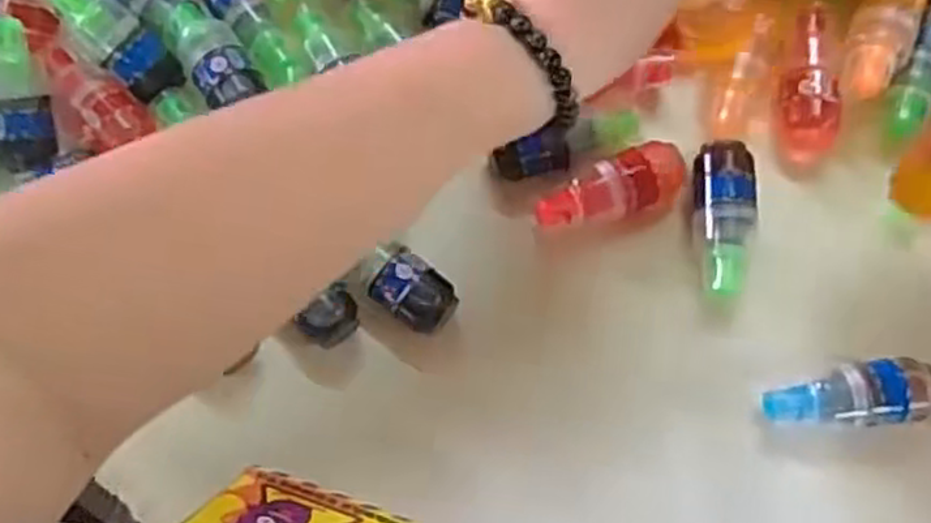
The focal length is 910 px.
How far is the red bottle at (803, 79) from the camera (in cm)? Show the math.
Opposite edges: (807, 8), (807, 171)
Physical span: about 8.5 cm
Apparent span = 171 - 8 = 163 px
Depth = focal length * physical span / apparent span = 910 * 8.5 / 163 = 47.5 cm
